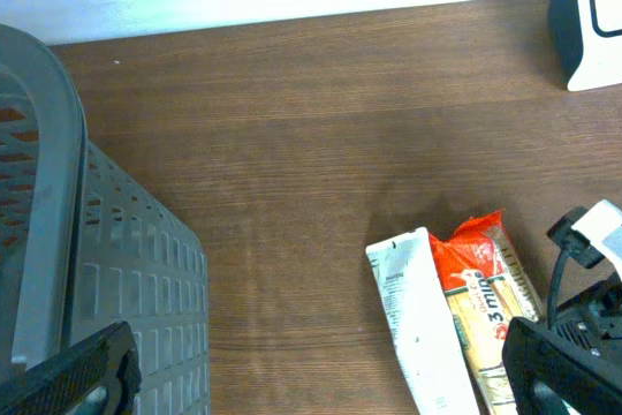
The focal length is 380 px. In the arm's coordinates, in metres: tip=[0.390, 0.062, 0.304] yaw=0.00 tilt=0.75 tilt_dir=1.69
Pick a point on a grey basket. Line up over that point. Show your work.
Grey basket: at (80, 258)
Where the gripper would land: (351, 323)
Gap right in the picture ≈ -0.101 m
Gap up in the picture ≈ 0.027 m
Picture right, in the arm's axes = (cos(yaw), sin(yaw)) = (cos(0.00), sin(0.00)) = (1.000, 0.000)
Picture up, in the arm's axes = (-sin(yaw), cos(yaw)) = (0.000, 1.000)
Move = gap right × picture right + gap up × picture up = -0.101 × (1.000, 0.000) + 0.027 × (0.000, 1.000) = (-0.101, 0.027) m
Goal = tip + move = (0.390, 0.062) + (-0.101, 0.027) = (0.289, 0.089) m
Length of the move = √((-0.101)² + 0.027²) = 0.105 m
Lined up before the move (within 0.02 m)? 0.105 ≥ 0.02, so no
